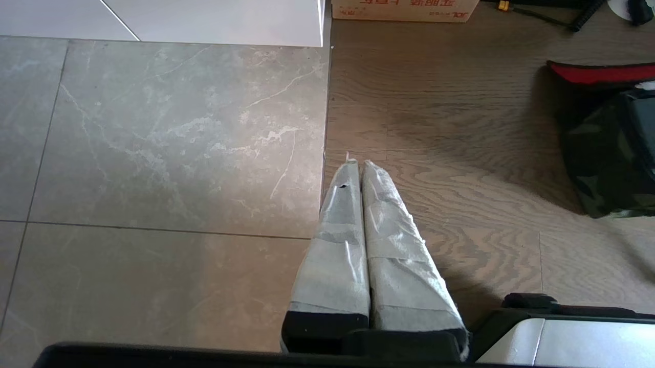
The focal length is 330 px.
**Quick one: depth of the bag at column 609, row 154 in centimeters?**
About 57.7 centimeters.

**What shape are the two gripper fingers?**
They are long and narrow, tapering towards their tips.

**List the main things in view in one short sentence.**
In view are two taped gripper fingers, grey floor tiles, a wood-look floor, part of a cardboard box, a camouflage bag, and some white and black objects at the edges.

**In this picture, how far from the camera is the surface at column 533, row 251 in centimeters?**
Roughly 65.9 centimeters from the viewpoint.

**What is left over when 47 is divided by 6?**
The remainder is 5.

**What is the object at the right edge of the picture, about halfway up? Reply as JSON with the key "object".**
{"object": "camouflage bag"}

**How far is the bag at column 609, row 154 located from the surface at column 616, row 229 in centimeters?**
They're about 18.8 centimeters apart.

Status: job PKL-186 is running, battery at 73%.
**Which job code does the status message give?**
PKL-186

